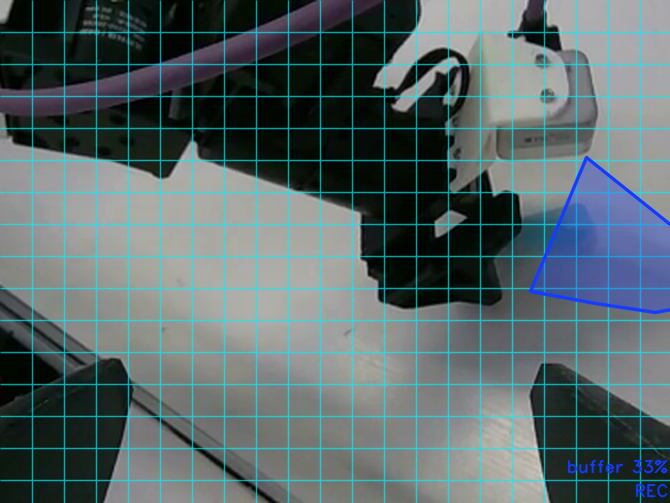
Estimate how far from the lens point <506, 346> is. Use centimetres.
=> 42.2 cm
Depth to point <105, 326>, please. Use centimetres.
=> 58.5 cm
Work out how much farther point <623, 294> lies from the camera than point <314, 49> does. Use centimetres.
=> 14.1 cm
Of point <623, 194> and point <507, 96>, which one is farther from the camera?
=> point <623, 194>
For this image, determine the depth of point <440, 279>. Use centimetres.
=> 38.5 cm
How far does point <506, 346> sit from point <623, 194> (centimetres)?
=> 12.0 cm
